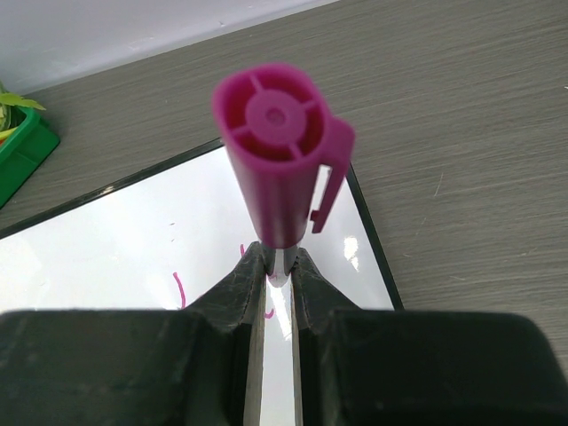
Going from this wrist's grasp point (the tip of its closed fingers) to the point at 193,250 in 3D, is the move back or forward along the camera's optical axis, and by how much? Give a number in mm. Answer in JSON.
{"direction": "forward", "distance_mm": 64}

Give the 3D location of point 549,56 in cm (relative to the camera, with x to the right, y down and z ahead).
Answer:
(28.4, -16.8, 37.0)

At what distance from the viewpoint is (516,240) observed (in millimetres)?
310

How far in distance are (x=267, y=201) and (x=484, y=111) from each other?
384mm

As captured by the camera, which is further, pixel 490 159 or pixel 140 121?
pixel 140 121

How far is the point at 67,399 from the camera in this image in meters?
0.030

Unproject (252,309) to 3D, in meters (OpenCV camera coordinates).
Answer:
(-0.008, 0.023, 0.081)

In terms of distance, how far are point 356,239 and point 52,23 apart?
607 millimetres

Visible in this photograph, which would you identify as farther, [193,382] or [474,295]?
[474,295]

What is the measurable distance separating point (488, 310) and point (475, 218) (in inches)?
3.31

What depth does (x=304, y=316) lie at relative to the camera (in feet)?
0.250

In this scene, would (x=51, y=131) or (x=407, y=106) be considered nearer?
(x=407, y=106)

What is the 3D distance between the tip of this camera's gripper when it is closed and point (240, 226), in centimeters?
6.5

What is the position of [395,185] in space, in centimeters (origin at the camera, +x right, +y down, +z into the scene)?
(11.4, -2.9, 36.1)

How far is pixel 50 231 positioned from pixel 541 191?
403mm

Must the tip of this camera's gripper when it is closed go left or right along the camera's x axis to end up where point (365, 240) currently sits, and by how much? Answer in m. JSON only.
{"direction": "right", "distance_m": 0.050}

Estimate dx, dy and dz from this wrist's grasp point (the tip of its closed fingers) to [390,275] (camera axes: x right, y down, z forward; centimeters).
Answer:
(6.5, 2.0, 5.8)

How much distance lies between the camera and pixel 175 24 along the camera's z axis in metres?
0.546

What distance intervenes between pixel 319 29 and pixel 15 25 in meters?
0.472

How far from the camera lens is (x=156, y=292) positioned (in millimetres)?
220

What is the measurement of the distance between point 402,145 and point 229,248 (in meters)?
0.248

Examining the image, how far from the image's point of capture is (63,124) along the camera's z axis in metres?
0.546

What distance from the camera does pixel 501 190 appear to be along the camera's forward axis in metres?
0.330

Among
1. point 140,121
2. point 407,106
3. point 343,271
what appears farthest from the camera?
point 140,121

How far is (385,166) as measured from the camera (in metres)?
0.372

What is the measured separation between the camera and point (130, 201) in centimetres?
21.2

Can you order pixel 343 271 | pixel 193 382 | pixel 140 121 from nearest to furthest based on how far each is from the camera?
pixel 193 382 → pixel 343 271 → pixel 140 121
